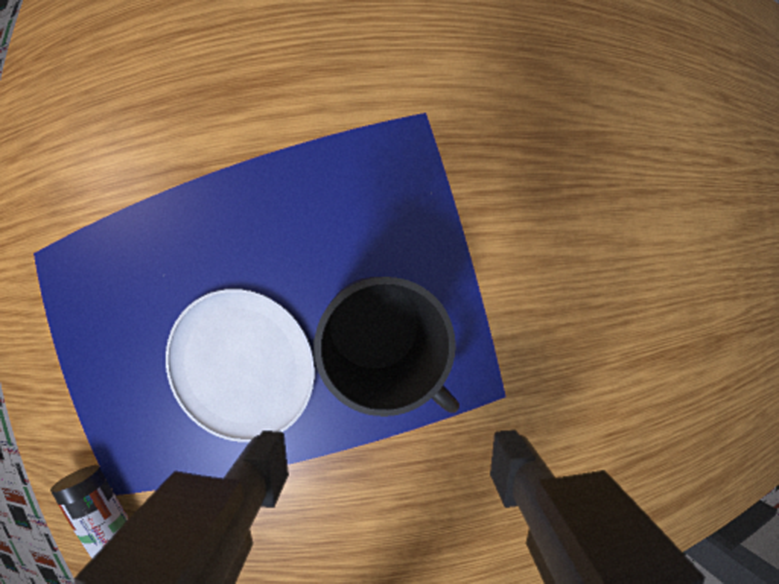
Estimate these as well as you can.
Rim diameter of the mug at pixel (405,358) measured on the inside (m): 0.076 m
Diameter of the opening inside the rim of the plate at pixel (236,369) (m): 0.133 m
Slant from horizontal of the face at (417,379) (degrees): 90°
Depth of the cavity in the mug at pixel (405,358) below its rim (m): 0.107 m
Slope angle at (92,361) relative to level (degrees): 0°
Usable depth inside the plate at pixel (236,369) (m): 0.007 m
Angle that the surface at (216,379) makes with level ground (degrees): 0°
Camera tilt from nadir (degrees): 6°
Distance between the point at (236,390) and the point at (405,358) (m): 0.153 m
